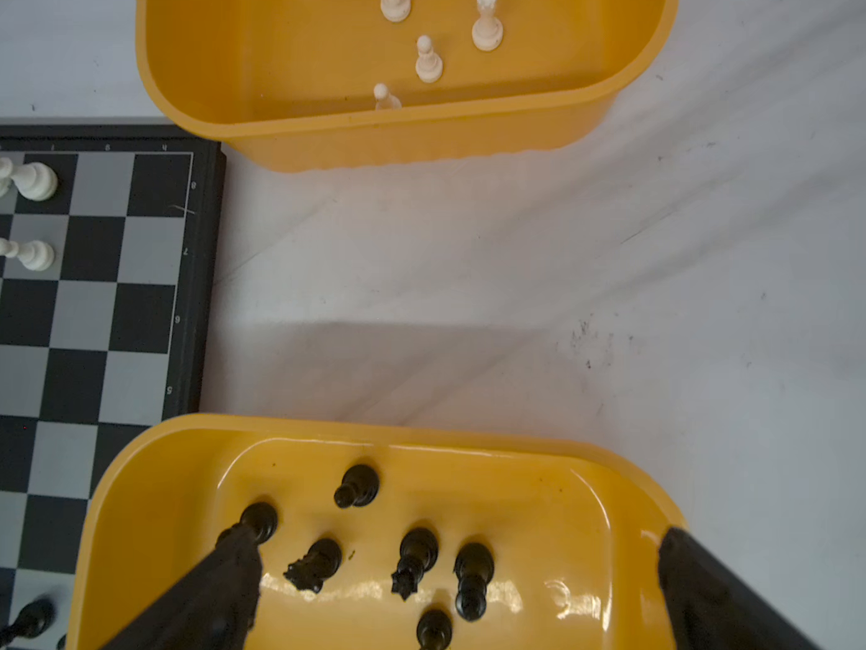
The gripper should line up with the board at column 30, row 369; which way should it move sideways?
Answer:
left
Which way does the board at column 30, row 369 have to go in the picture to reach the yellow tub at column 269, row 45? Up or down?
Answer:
up
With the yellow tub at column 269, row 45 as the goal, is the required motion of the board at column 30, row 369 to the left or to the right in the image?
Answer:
right
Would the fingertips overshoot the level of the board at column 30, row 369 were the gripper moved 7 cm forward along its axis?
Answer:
Nope
